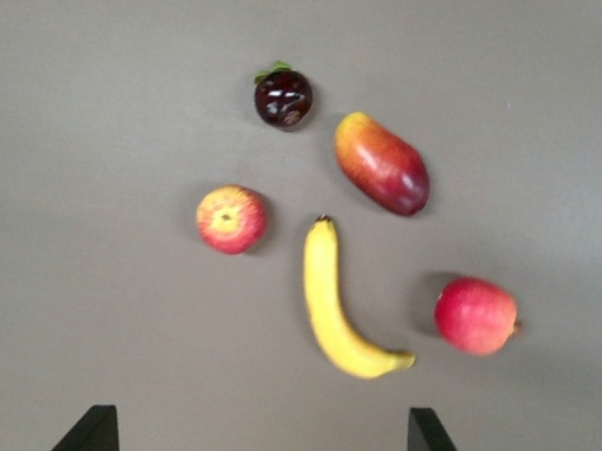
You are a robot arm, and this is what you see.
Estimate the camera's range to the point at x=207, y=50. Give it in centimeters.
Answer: Around 55.0 centimeters.
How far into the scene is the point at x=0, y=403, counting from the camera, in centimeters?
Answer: 61.3 centimeters from the camera.
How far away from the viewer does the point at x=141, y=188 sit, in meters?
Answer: The point at x=141, y=188 sits about 0.571 meters away.
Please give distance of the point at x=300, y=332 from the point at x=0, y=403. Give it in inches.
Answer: Approximately 15.8 inches.
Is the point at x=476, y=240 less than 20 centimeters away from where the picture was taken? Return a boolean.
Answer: false
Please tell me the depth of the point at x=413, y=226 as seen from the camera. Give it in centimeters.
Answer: Its depth is about 54.3 centimeters.
